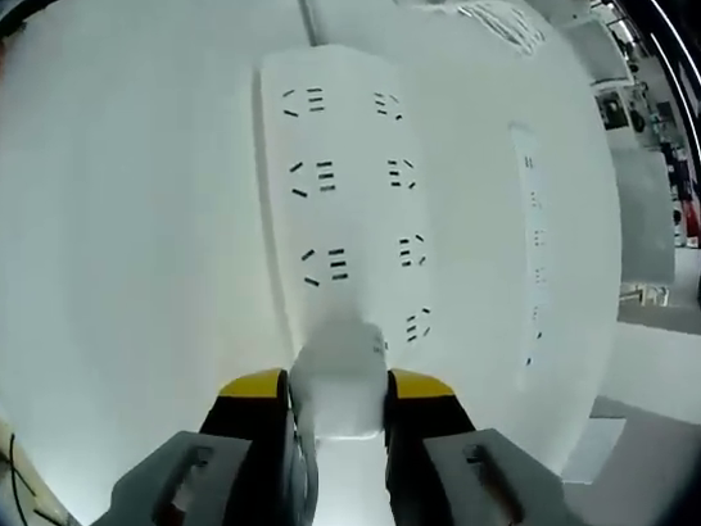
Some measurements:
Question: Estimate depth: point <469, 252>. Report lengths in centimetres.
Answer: 20.7 cm

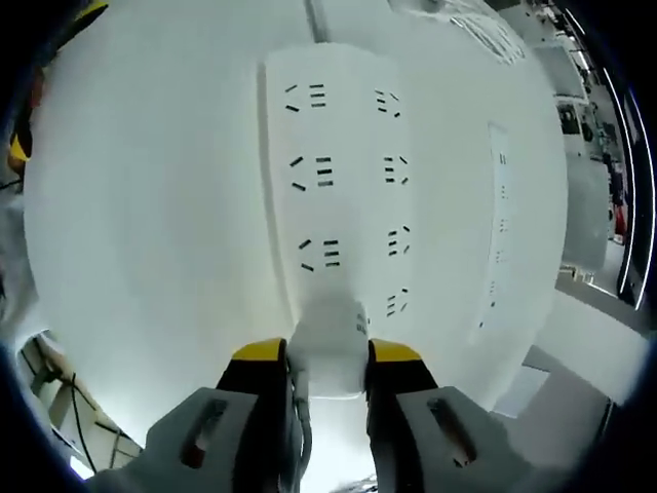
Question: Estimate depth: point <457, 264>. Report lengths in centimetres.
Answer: 19.8 cm

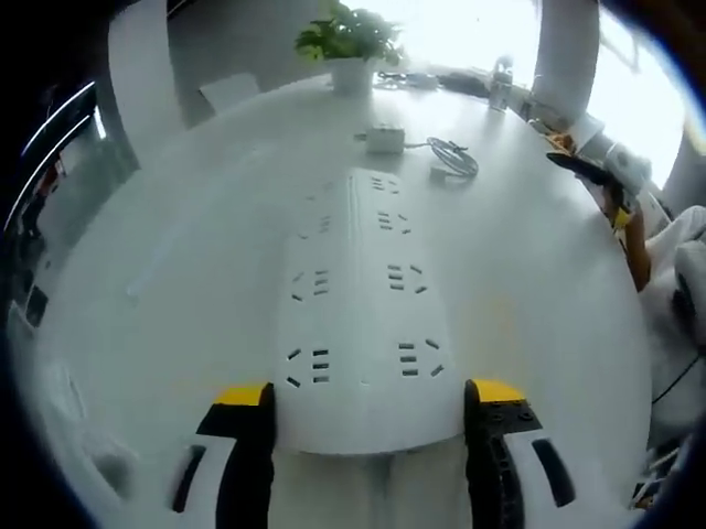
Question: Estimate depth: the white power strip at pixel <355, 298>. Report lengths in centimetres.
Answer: 11.2 cm

